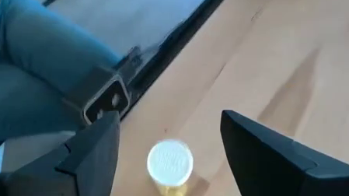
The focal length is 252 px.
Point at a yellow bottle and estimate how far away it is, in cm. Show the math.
Location: (169, 169)
Edges: (146, 164), (190, 175)
Size in the image = √((190 - 146)² + (175 - 164)²) = 45 px
Physical size ≈ 2.6 cm
Distance = focal length · physical size / size in the image = 252 · 2.6 / 45 = 14.6 cm
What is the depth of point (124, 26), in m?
1.474
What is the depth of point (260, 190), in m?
0.076
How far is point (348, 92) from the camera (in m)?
0.225
